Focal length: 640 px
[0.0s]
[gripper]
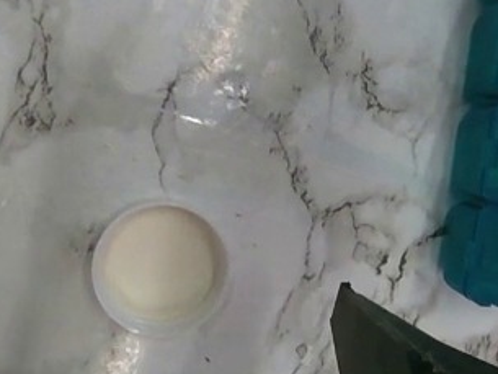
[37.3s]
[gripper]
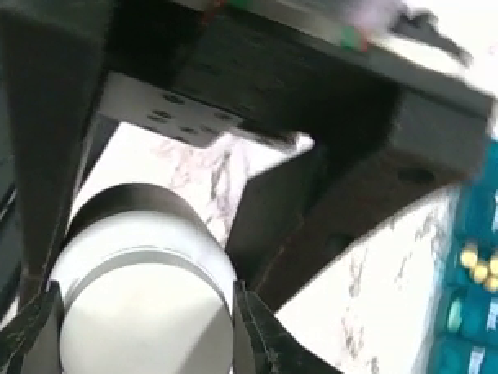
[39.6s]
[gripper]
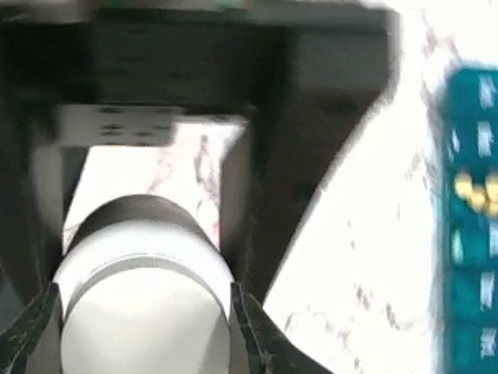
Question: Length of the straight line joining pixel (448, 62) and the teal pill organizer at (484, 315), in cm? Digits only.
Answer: 15.4

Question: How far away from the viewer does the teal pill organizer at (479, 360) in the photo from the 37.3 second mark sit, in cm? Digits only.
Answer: 36.2

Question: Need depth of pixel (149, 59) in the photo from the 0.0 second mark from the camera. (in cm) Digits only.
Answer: 18.3

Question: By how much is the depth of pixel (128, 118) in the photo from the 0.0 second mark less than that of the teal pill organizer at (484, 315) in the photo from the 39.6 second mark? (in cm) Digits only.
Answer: 17.6

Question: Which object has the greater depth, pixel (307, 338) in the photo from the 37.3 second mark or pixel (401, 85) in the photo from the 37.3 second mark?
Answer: pixel (307, 338) in the photo from the 37.3 second mark

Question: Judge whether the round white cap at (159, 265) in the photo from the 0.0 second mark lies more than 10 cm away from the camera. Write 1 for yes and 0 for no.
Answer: 1

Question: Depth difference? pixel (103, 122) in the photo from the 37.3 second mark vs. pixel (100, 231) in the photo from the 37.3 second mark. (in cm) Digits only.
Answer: 23.3

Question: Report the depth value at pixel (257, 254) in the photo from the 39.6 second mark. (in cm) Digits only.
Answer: 16.8

